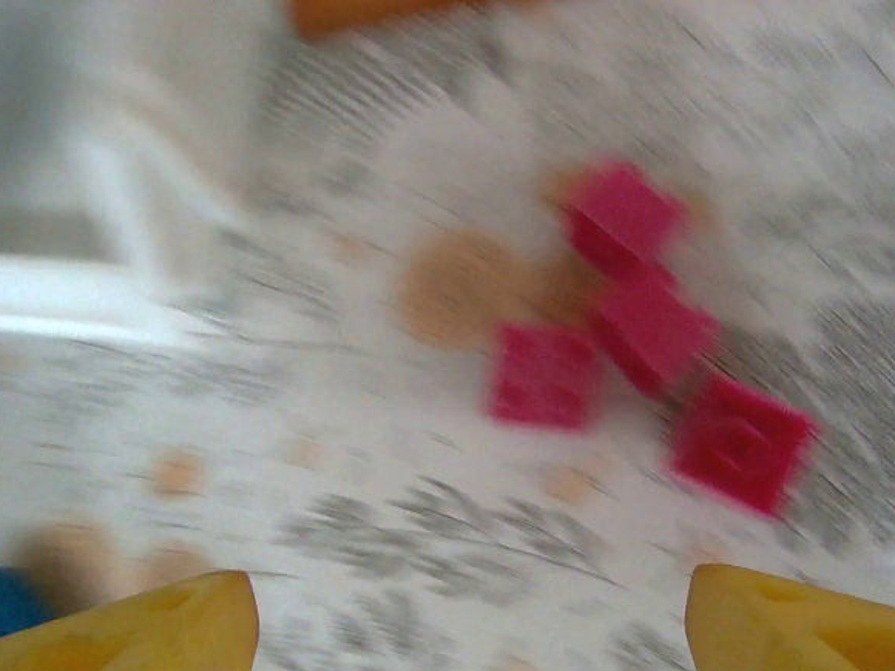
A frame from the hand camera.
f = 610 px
If the pink lego located at (739,443) were moved to the opposite side of the gripper, would it then be to the right of the gripper from the camera's view?
=> no
Turn this photo upside down. Is the pink lego located at (739,443) then to the right or left of the gripper?
=> left
